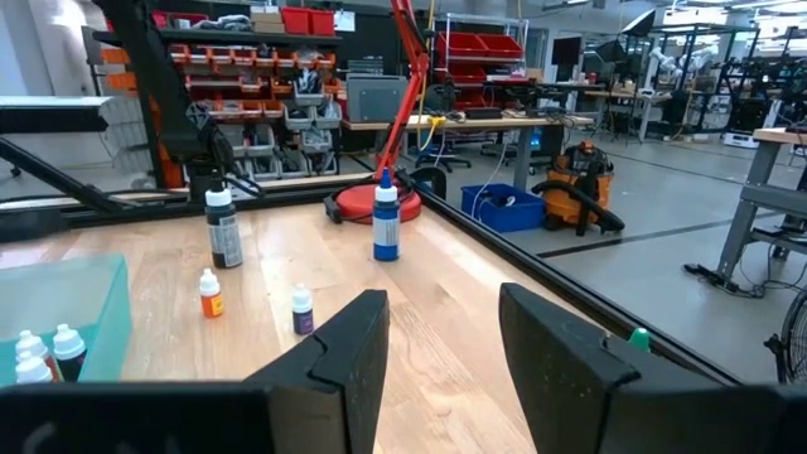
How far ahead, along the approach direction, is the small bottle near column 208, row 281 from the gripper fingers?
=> 26.0 centimetres in the pointing direction.
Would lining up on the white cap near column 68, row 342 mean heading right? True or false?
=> False.
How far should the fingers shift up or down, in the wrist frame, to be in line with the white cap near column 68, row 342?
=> 13.3 centimetres down relative to the gripper axis.
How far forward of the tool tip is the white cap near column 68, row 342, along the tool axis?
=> I'd say 16.1 centimetres.
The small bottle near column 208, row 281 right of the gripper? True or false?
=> False.
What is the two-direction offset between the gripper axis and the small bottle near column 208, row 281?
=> It's 20.5 centimetres left and 13.4 centimetres down in the gripper's frame.
